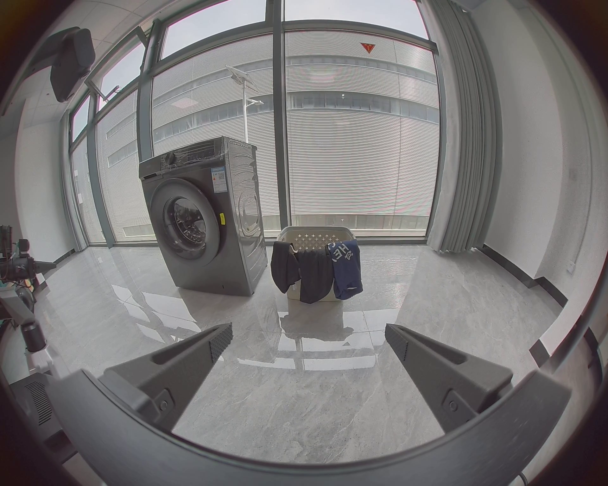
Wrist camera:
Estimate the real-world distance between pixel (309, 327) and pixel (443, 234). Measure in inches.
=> 54.3 inches
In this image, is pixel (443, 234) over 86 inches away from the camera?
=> no
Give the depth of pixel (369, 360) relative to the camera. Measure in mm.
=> 545 millimeters
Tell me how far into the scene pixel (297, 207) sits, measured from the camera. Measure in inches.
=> 58.3 inches
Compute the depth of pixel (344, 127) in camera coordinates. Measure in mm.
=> 1169 millimeters
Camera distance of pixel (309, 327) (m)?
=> 0.725 meters
